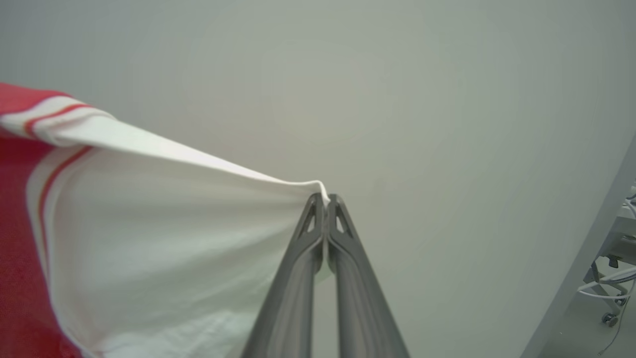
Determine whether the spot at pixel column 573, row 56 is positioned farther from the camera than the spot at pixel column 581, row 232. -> Nope
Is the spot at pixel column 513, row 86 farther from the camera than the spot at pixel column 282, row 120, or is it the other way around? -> The spot at pixel column 282, row 120
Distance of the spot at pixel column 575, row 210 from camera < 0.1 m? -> Nope
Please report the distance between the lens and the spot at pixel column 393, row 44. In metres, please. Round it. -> 0.26 m
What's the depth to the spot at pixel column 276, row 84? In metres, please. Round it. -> 0.31 m
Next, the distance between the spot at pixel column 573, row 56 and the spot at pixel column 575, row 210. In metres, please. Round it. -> 0.17 m
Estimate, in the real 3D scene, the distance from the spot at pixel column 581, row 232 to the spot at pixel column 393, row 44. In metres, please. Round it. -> 0.31 m
